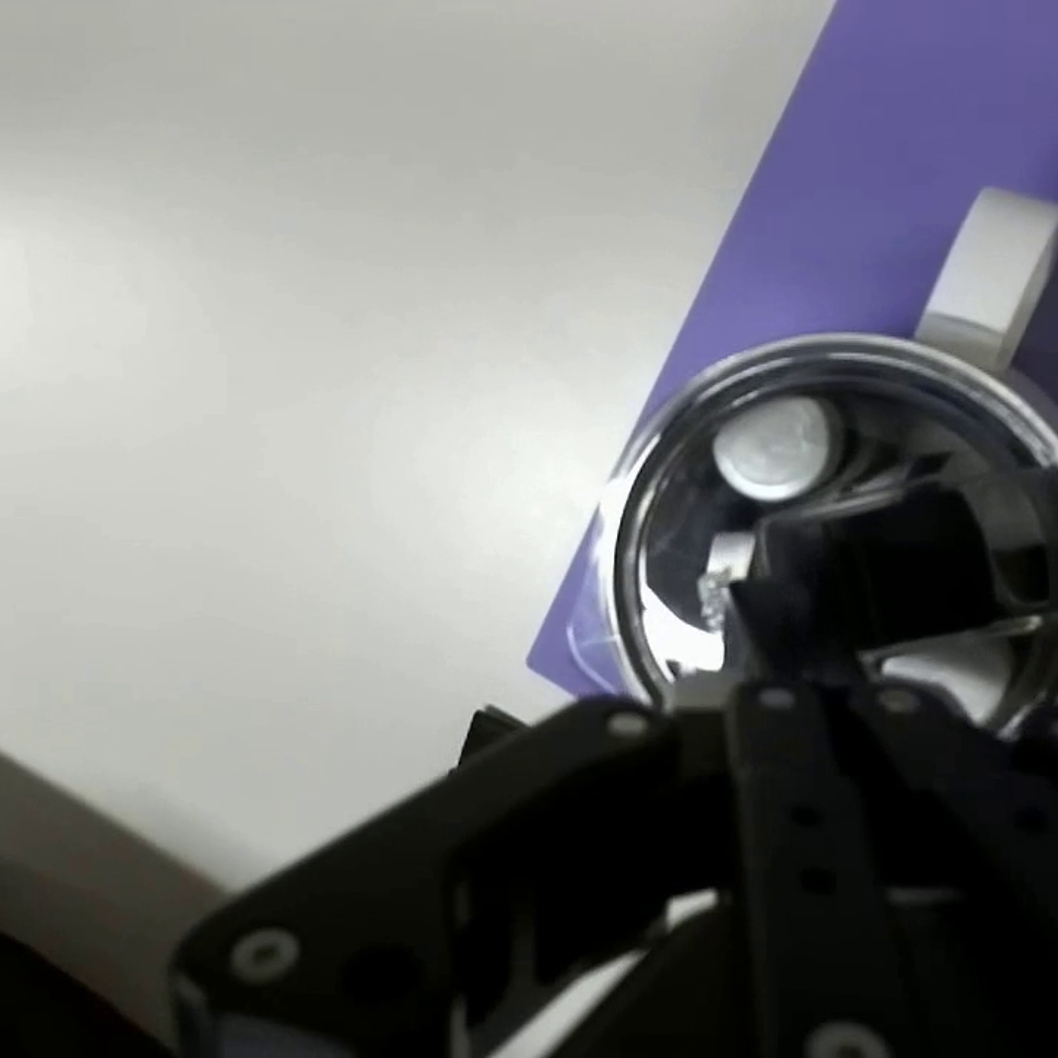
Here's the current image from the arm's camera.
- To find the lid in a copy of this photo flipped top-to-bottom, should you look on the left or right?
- Right
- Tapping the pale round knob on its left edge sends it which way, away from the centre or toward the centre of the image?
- Away from the centre
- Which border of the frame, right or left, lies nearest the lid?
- Right
